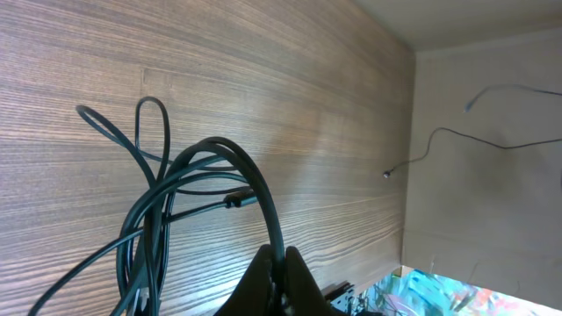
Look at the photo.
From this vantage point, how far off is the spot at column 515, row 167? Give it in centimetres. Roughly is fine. 84 centimetres
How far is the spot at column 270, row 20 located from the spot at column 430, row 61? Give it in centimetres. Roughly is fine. 74 centimetres
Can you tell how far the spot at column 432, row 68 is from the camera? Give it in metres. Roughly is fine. 0.99 metres
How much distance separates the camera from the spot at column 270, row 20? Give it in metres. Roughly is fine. 0.51 metres
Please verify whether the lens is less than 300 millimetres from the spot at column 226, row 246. no
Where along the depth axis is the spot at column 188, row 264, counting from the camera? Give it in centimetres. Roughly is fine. 42 centimetres
